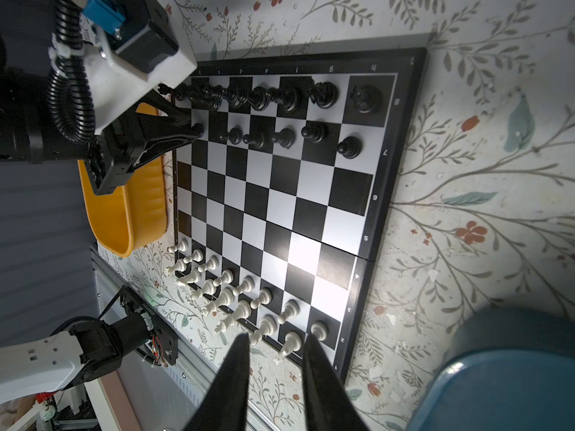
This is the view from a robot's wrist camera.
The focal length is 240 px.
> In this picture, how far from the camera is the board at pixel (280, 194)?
23.5 cm
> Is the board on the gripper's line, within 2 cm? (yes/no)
yes
